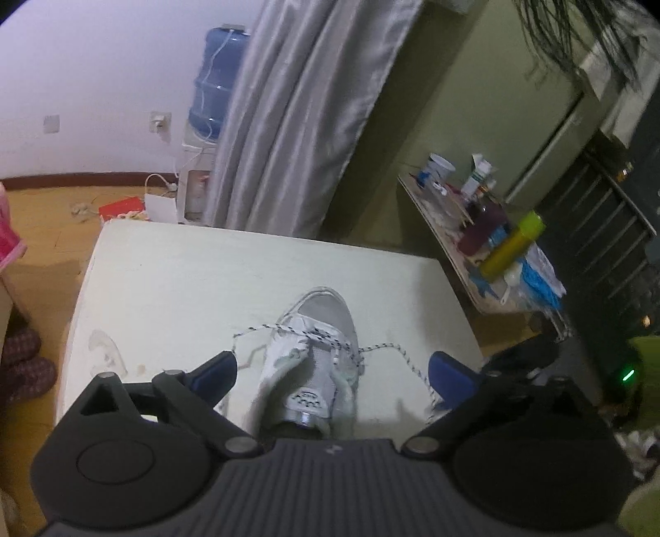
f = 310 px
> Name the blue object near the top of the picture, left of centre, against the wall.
A water cooler bottle
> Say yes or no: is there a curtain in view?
Yes, a grey one
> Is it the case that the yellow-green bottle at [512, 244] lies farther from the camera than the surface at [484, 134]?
no
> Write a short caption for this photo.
Gripper reaching toward a shoe on a table
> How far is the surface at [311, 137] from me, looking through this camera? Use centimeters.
67.6cm
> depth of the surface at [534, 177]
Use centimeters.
121.8cm
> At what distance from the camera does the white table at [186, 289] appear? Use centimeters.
33.9cm
